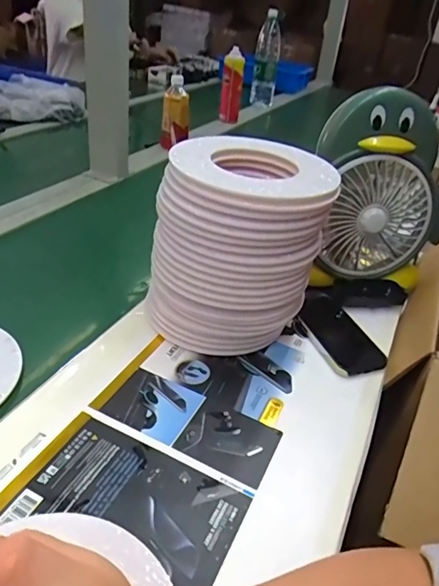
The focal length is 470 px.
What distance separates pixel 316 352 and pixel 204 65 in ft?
6.898

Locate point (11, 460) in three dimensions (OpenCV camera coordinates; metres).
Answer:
(-0.193, 0.156, 0.431)

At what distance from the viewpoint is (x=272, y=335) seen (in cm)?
59.9

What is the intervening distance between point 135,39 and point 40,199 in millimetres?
1346

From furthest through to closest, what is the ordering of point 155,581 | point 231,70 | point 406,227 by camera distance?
point 231,70, point 406,227, point 155,581

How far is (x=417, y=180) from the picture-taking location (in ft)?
2.232

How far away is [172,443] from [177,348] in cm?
13.9

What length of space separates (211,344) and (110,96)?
66.7 centimetres

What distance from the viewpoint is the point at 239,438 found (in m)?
0.487

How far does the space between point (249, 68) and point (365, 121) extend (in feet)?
4.501

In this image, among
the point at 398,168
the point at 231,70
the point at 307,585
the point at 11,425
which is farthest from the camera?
the point at 231,70

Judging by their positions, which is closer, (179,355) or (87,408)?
(87,408)

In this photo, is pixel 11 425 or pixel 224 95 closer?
pixel 11 425

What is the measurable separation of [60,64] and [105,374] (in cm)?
195.9

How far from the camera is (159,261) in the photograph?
53.8 cm

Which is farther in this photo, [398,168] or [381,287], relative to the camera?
[381,287]

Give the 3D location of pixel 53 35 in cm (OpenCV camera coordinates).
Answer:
(-70.4, -109.5, 197.7)

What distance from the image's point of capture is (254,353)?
0.594m

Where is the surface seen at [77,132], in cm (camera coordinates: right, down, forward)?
(-44.0, -49.5, 143.9)

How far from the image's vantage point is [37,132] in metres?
1.307

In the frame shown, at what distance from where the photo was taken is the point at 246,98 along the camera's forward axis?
1.921 m

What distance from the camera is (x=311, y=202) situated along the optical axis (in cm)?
47.1

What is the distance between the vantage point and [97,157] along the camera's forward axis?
1060 millimetres
